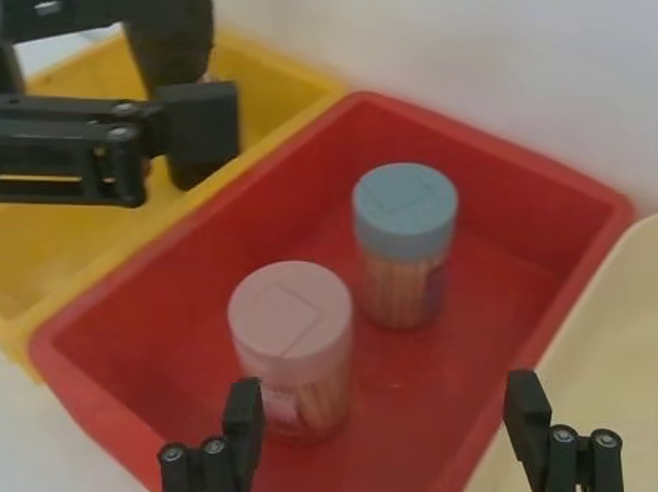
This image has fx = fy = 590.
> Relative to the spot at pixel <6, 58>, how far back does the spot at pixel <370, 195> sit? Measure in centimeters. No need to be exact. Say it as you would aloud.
Thirteen centimetres
